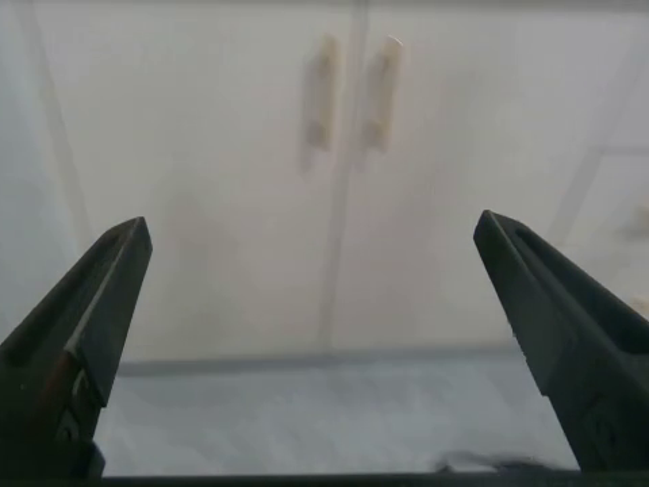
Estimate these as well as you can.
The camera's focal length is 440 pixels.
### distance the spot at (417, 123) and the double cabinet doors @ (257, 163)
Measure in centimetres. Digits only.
24.8

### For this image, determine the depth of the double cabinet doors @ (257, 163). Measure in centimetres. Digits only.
67.0

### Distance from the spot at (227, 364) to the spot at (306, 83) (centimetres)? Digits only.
64.5

